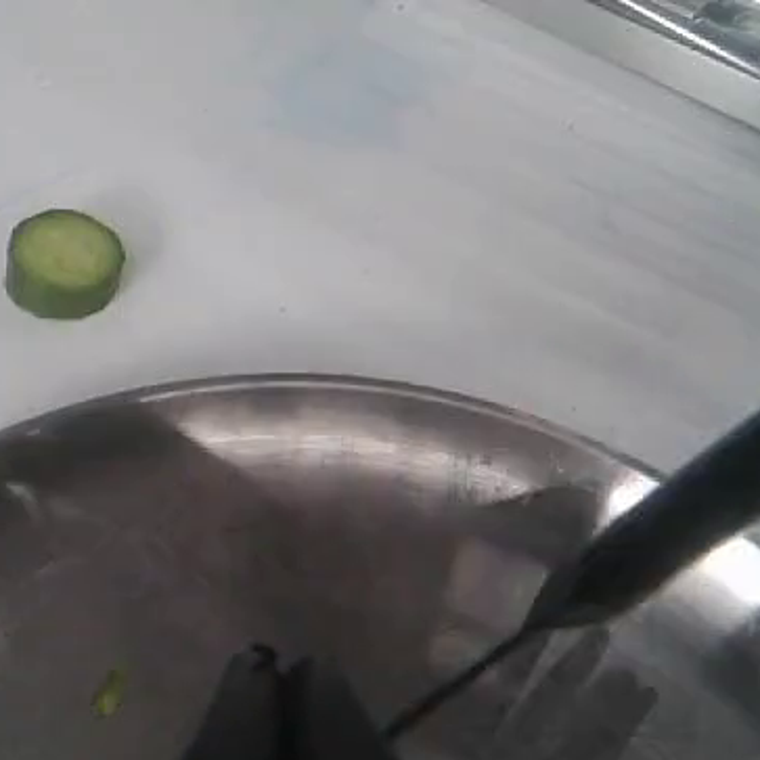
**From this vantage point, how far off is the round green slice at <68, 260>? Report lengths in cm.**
24.9 cm.

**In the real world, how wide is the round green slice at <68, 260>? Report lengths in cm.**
2.7 cm.

